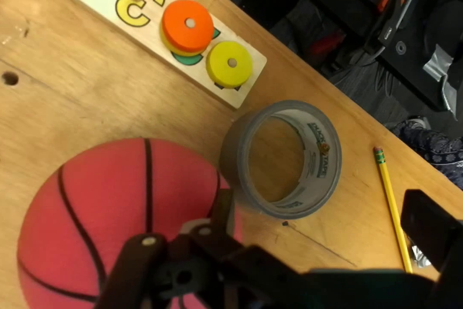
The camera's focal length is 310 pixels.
[request] What is the distance between the camera and the slim yellow pencil in m? Format: JSON
[reply] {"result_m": 0.332}
[request] Give me the width of the yellow disc at pixel column 220, row 69, please. (Unit: m) Format: JSON
[reply] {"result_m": 0.036}
[request] How far is the orange disc at pixel column 179, row 30 from me, looking through this camera in m? Format: JSON
[reply] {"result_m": 0.222}
